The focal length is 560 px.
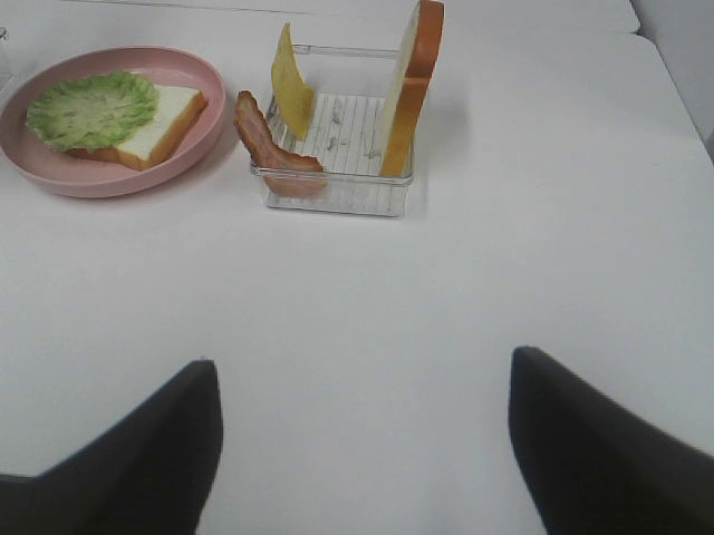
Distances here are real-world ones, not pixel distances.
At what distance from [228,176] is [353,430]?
26.0 cm

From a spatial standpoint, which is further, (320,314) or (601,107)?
(601,107)

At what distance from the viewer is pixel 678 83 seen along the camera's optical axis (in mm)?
585

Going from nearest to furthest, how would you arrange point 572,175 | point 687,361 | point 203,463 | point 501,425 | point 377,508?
1. point 203,463
2. point 377,508
3. point 501,425
4. point 687,361
5. point 572,175

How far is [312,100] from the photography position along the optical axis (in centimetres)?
57.5

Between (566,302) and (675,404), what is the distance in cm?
9.4

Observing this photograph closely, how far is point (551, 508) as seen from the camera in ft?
0.33

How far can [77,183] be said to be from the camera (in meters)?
0.46

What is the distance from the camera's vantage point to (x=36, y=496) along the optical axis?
0.231 ft

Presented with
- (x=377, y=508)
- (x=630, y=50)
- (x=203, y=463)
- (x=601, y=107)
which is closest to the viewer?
(x=203, y=463)

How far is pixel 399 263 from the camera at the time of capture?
0.44 m

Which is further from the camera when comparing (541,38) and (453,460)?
(541,38)

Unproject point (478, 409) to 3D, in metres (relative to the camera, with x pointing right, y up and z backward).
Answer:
(0.078, -0.105, -0.363)

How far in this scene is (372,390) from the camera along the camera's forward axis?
14.61 inches

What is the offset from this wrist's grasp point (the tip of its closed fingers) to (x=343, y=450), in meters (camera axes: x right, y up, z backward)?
(-0.009, -0.095, -0.225)

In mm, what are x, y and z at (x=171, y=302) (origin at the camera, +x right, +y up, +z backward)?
(-139, -41, -416)

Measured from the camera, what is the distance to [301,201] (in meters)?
0.47

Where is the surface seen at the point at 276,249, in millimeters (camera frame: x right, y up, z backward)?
(-66, -2, -450)

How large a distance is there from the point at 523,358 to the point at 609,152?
47.2cm

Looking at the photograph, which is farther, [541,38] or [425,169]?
[541,38]

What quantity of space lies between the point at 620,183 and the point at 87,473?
1.666 ft

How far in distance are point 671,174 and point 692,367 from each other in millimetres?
198

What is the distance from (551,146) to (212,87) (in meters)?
0.33

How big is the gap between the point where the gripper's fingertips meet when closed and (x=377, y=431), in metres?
0.25

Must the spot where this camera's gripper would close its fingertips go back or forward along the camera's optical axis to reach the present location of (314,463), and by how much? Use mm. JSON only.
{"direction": "forward", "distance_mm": 221}

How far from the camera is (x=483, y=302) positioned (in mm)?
416

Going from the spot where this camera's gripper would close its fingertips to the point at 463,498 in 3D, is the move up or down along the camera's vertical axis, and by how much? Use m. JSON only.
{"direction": "down", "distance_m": 0.116}
